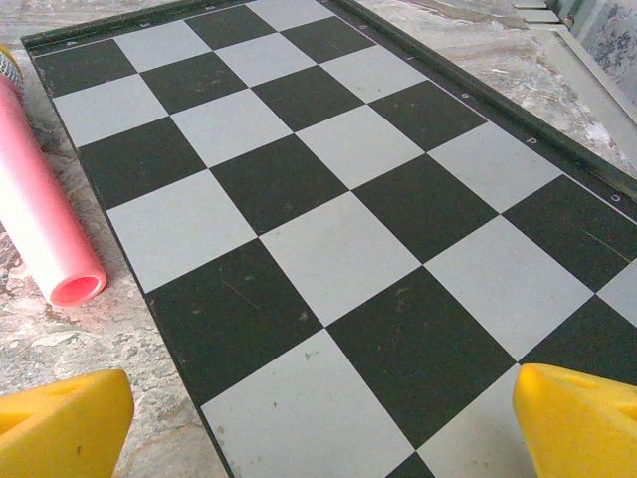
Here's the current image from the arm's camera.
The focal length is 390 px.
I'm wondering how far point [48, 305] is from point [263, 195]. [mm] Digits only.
102

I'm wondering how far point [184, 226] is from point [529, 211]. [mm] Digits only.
127

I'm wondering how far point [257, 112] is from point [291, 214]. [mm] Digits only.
62

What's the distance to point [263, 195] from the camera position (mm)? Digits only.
145

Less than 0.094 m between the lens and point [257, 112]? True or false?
false

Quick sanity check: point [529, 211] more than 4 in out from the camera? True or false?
true

